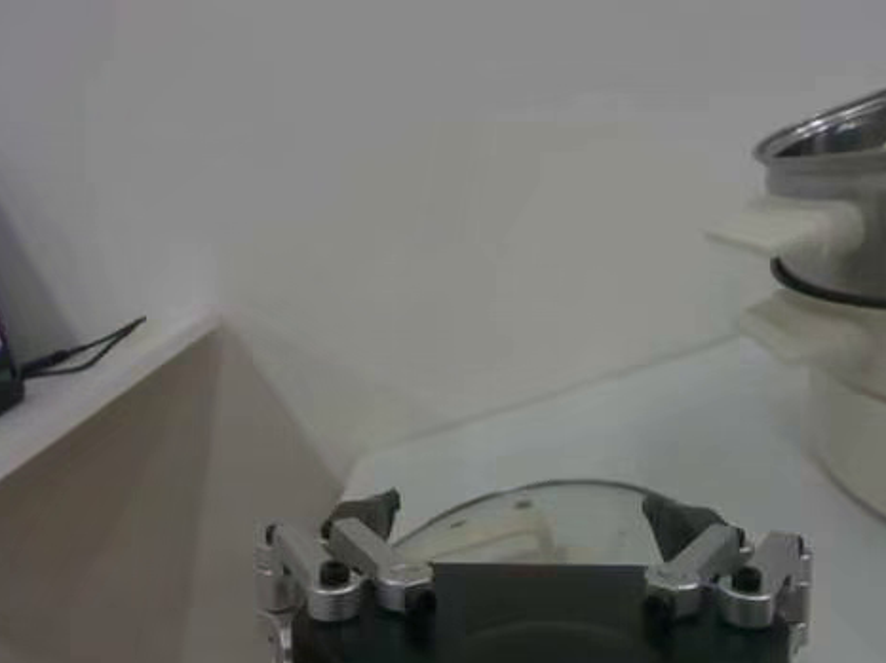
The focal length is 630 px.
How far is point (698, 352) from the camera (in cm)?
66.1
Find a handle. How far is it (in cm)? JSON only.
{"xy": [782, 227], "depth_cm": 30.4}
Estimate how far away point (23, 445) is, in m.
0.386
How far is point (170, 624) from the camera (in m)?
0.793
